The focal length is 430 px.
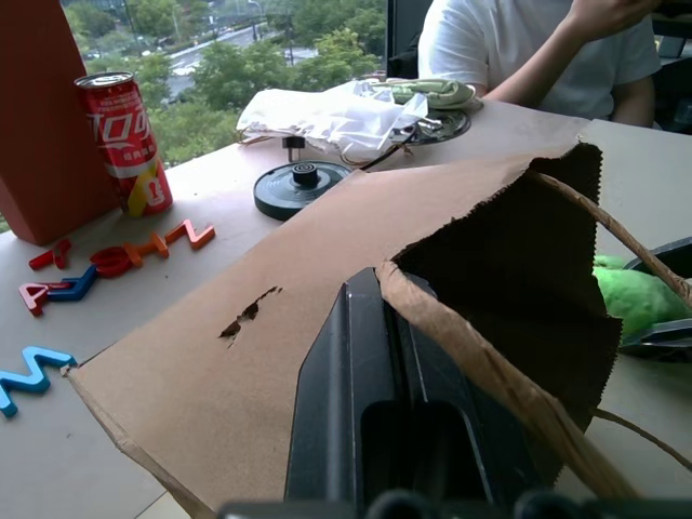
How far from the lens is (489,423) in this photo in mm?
61

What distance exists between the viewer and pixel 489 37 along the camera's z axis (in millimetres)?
821

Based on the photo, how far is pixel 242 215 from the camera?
45.1 centimetres

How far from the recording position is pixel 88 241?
427mm

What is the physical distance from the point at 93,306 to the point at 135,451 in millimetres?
290

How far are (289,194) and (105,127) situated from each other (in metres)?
0.192

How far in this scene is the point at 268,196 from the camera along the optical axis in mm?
454

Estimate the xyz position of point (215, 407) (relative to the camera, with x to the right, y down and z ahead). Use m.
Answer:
(-0.033, 0.037, 0.108)

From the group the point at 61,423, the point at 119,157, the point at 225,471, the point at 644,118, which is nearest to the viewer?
the point at 225,471

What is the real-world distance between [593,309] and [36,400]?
12.65 inches

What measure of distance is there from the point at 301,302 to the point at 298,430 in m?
0.067

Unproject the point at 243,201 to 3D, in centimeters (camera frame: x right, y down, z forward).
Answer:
(-11.4, -6.8, 47.6)

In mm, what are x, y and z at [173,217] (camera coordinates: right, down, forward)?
(-185, -48, 457)

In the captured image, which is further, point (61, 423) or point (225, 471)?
point (61, 423)

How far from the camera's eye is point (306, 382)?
0.066 m

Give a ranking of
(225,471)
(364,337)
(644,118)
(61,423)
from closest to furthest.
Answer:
(364,337) < (225,471) < (61,423) < (644,118)

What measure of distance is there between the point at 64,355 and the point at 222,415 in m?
0.250

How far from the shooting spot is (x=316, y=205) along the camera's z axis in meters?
0.190

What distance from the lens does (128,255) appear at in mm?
400

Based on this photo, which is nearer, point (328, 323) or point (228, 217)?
point (328, 323)

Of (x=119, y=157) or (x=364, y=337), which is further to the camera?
(x=119, y=157)

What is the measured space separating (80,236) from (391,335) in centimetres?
46.5

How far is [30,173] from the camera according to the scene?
1.299 ft
